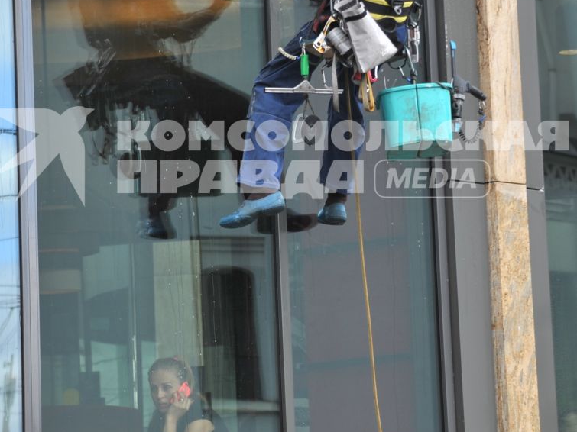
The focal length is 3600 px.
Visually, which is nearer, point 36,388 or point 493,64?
point 36,388

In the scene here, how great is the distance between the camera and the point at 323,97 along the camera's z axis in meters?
19.9

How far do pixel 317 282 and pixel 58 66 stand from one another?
2346 mm

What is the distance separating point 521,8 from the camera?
22019 mm

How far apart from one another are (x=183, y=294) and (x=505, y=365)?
2.51 m

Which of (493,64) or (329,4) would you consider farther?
(493,64)

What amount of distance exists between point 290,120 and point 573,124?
14.2ft

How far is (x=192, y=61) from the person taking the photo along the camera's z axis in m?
19.5

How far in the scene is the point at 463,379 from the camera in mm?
20600

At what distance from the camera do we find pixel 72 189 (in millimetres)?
18481

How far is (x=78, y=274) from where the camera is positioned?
59.9ft

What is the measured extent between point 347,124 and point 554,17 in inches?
149

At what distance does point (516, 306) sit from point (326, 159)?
2064 millimetres

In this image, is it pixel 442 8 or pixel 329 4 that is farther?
pixel 442 8

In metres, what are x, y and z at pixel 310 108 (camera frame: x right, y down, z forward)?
(0.12, -0.59, 19.60)

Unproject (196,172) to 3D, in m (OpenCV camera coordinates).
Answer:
(-0.50, -0.23, 19.33)

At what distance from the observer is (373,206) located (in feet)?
68.0

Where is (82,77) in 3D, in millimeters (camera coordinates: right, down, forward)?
(-1075, -723, 18721)

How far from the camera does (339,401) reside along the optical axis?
1997 centimetres

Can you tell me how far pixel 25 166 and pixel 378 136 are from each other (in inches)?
135

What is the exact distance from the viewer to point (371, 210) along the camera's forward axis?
20.7m
